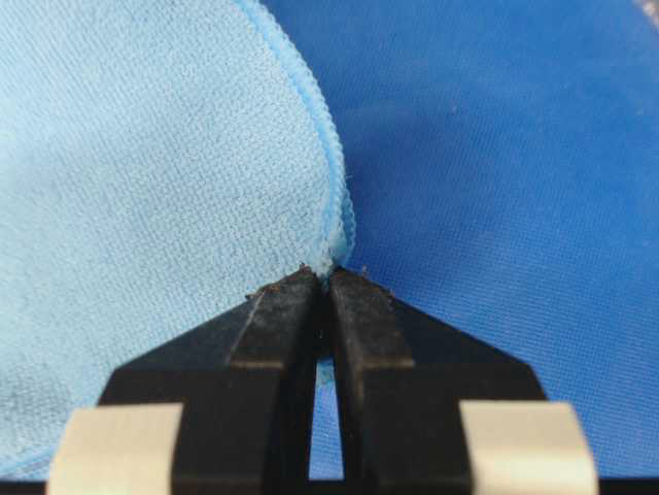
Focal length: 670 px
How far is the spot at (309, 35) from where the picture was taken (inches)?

Around 8.7 inches.

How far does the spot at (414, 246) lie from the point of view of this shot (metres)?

It's about 0.213 metres away.

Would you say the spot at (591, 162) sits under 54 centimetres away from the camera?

Yes

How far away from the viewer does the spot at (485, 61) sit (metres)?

I'd estimate 0.224 metres.

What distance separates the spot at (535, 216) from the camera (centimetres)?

I'd estimate 21.7 centimetres.

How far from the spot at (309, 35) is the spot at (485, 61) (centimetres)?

Approximately 5.9 centimetres.

